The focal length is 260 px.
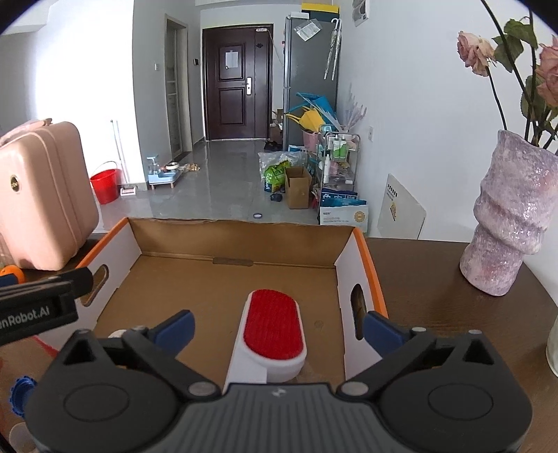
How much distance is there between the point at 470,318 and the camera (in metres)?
0.272

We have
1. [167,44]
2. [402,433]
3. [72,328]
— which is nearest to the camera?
[402,433]

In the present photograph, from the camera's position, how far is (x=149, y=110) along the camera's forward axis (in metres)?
2.218

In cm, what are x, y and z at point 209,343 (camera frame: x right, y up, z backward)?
(-7.4, -9.5, -25.2)

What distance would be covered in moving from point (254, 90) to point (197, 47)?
1.251 metres

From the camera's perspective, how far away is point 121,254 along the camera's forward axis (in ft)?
1.026

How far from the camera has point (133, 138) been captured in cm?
209.6

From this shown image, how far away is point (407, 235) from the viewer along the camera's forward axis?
1.007 m

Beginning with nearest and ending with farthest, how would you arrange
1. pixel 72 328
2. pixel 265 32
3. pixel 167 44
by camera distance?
pixel 72 328
pixel 167 44
pixel 265 32

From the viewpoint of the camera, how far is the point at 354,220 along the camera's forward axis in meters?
1.492

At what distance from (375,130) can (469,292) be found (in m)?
1.334

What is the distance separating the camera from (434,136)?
2.487 feet

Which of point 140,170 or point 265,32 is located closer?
point 140,170

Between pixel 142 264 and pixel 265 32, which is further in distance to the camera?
pixel 265 32

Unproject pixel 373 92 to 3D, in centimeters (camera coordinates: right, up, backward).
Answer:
(57.8, 98.8, -131.3)

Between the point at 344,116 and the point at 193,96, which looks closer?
the point at 344,116

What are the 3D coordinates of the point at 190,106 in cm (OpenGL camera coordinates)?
(-130.2, 210.4, -318.1)

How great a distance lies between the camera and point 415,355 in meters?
0.068

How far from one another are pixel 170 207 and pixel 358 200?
5.246 ft

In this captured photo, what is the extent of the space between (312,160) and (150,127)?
1.788 m

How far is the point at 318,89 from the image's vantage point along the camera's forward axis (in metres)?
2.258

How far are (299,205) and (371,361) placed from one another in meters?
1.945

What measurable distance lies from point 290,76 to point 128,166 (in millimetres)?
1912
